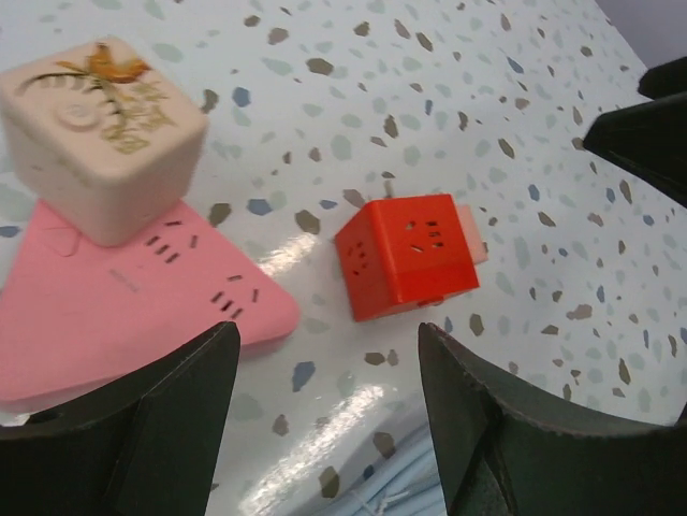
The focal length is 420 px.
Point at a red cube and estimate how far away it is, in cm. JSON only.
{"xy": [406, 253], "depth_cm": 22.6}
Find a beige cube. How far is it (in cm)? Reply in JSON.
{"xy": [102, 134], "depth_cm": 15.2}
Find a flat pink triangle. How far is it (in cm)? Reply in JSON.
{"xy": [118, 312], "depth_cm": 18.3}
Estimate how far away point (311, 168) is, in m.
0.289
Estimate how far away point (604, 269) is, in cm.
36.8
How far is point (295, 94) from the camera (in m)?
0.302
